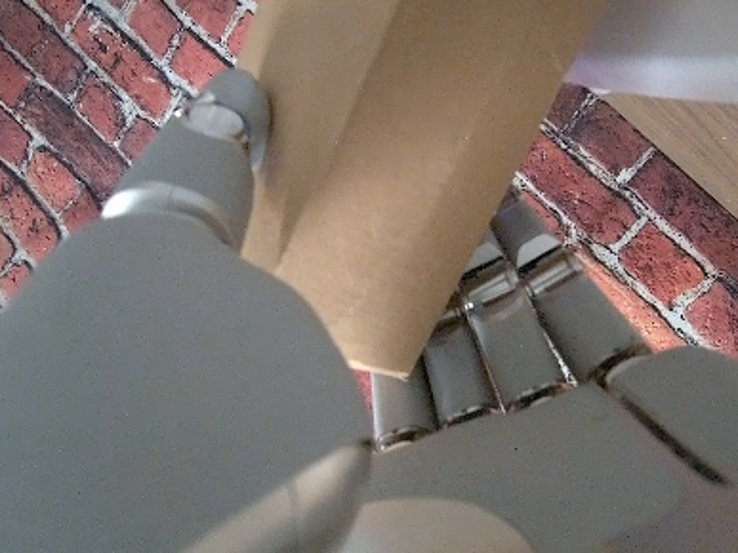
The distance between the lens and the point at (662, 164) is four hundred seventy-nine millimetres.
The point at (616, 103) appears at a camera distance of four hundred eighty-three millimetres.
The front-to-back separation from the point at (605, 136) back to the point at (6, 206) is two hundred twenty-six millimetres.
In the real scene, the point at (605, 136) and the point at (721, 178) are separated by one hundred thirty millimetres, point to point.
